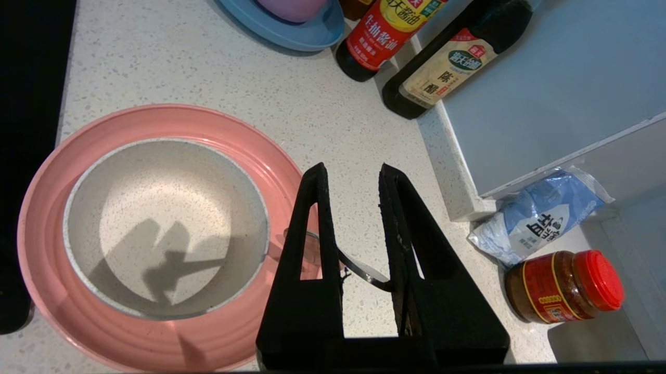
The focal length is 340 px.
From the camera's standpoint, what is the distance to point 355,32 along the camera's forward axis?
17.13 inches

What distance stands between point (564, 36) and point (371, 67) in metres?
0.224

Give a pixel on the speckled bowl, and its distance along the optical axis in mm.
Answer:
(166,229), 247 mm

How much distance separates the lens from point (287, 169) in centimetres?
32.0

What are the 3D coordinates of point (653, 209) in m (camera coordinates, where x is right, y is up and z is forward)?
(0.740, -0.045, 0.761)

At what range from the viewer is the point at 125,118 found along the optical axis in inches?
9.59

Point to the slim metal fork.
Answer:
[359, 270]

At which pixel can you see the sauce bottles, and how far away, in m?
(386, 39), 0.417 m

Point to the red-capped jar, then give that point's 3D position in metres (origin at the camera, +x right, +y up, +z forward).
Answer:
(567, 286), at (0.284, -0.116, 0.398)

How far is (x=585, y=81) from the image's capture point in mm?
358

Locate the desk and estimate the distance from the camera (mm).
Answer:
(333, 119), 409 mm

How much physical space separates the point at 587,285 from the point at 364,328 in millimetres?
283

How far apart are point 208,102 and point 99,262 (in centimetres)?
17.0

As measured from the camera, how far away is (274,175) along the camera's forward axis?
0.313 metres

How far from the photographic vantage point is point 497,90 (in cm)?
44.1

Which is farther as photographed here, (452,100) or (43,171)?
(452,100)

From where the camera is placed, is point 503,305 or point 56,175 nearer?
point 56,175

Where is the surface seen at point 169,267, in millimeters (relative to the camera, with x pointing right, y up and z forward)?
(-114, -55, 238)

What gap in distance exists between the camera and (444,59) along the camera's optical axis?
421 millimetres

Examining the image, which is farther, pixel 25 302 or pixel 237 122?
pixel 237 122

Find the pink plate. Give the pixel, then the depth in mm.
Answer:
[58,291], 195 mm

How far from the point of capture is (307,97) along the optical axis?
1.312ft

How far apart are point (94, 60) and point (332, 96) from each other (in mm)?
248
